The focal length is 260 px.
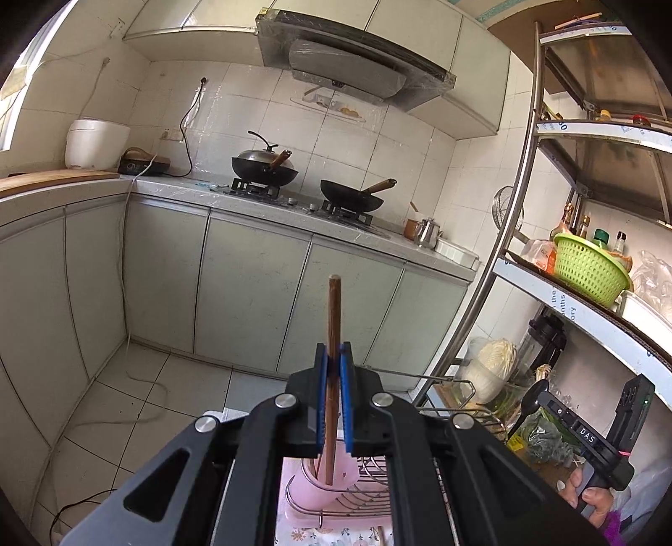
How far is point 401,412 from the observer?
0.078 m

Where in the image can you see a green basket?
[588,269]

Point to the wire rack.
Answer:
[378,496]

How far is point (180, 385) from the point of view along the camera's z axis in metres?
0.927

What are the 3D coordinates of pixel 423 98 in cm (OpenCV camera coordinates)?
(47.4, -99.6, 104.7)

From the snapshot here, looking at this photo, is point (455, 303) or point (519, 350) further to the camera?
point (455, 303)

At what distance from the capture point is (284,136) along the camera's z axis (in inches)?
49.78

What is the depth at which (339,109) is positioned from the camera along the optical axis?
4.086 feet

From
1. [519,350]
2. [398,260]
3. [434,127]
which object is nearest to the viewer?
[519,350]

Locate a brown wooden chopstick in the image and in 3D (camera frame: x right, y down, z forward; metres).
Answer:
(334, 311), at (0.000, 0.011, 0.111)

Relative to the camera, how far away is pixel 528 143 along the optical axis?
45.5 centimetres

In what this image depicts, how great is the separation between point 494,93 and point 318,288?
56.45 inches

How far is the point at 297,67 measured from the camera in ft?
3.426

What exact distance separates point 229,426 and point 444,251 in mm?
1323

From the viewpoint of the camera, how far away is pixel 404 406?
81mm

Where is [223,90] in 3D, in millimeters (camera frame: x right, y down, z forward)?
(-642, -1135, 1074)

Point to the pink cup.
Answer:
(324, 487)

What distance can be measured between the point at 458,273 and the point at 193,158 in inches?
61.02

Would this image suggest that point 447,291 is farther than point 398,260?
Yes

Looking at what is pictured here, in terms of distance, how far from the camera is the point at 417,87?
0.968 m

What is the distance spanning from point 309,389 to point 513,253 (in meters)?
0.604
